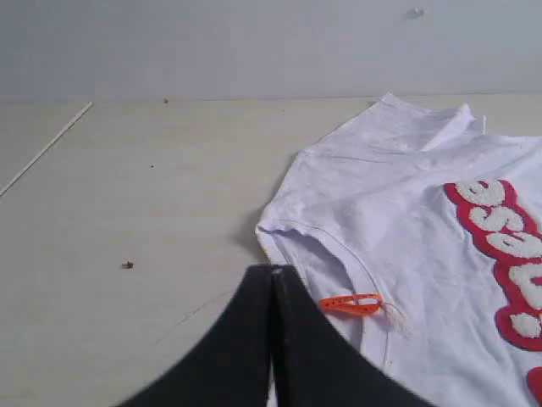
[INFO] point (379, 144) camera distance: 535 millimetres
[INFO] the orange neck tag located at (351, 302) camera range: 325 millimetres
[INFO] point (536, 263) depth estimate: 351 millimetres
[INFO] point (462, 180) depth (from camera): 460 millimetres
[INFO] camera range to point (511, 252): 363 millimetres
[INFO] real distance the orange neck tag located at (351, 302) to point (383, 59): 429 millimetres
